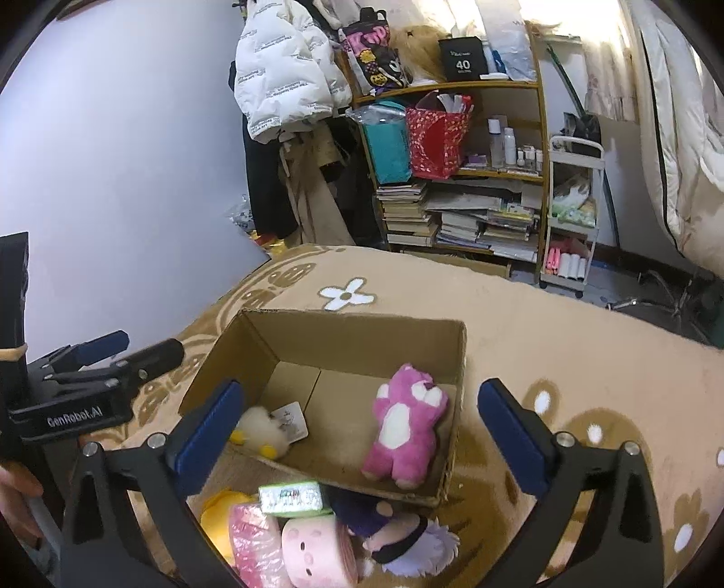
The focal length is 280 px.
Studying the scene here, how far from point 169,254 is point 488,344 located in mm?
1259

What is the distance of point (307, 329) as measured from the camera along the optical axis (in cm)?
28.8

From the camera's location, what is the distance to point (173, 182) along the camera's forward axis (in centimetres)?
93.8

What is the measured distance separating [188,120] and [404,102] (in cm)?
93.7

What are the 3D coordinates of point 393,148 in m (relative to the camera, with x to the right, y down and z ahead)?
(0.116, -0.544, 0.890)

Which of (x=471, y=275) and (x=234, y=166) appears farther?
(x=234, y=166)

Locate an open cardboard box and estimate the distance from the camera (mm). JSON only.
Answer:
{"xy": [353, 322], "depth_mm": 258}

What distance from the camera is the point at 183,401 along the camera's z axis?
22.1 centimetres

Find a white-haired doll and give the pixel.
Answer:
[407,538]

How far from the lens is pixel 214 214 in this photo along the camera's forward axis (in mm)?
1130

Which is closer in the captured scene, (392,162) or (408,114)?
(408,114)

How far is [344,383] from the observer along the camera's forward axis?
326mm

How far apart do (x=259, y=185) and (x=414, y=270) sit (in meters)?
0.872

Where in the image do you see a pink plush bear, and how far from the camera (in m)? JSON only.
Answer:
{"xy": [405, 425], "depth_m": 0.230}

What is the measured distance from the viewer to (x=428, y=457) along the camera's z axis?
0.210m

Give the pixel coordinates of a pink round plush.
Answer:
[317,552]

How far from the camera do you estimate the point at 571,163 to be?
59.4cm

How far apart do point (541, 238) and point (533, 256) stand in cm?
8.6

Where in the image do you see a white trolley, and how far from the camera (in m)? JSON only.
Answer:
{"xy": [573, 213], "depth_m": 0.688}

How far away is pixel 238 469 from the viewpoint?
0.267 m

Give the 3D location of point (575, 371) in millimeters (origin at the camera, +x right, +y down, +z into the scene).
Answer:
(260, 86, 257)

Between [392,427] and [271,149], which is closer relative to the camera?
[392,427]
